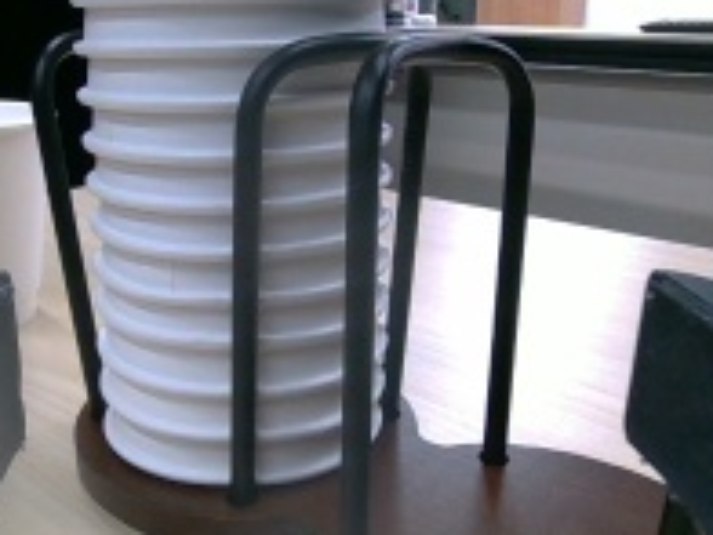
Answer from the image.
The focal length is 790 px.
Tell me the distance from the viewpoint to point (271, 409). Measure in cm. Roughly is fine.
20 centimetres

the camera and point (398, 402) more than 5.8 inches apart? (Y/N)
Y

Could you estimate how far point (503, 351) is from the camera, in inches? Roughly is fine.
9 inches

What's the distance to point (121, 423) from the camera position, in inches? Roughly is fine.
9 inches

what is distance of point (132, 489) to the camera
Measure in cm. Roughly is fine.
21 centimetres

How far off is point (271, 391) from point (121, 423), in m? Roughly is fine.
0.05 metres

